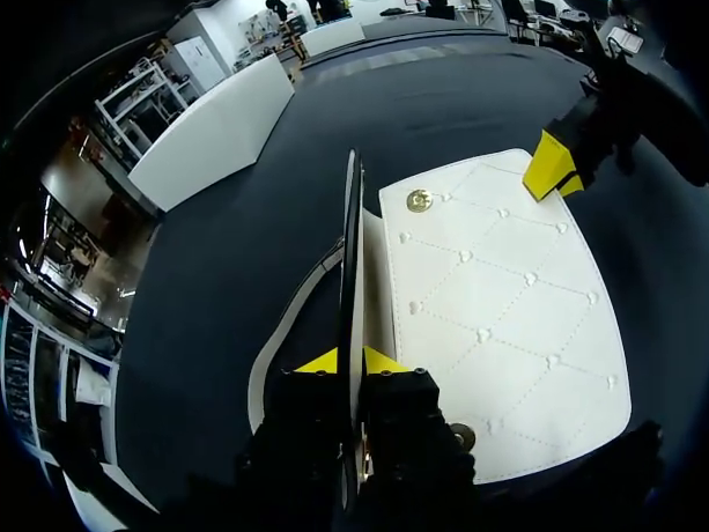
Order the white strap at (279, 335) and point (267, 244) by distance to the camera: which is closest?
the white strap at (279, 335)
Order point (275, 295) and point (279, 194) by distance to the camera: which is closest?
point (275, 295)
Order point (222, 440) and point (390, 66) by distance to the camera: which is closest?
point (222, 440)
How far is point (235, 309) located from the white strap at (279, 335)?
roughly 69 millimeters
I want to know how far point (235, 309) is from the camera.
roughly 233 millimeters
I need to know: is point (161, 337) over 440 millimeters from the camera? (yes/no)
no
In the actual world, point (275, 295) is how far from point (161, 337)?
roughly 214 millimeters
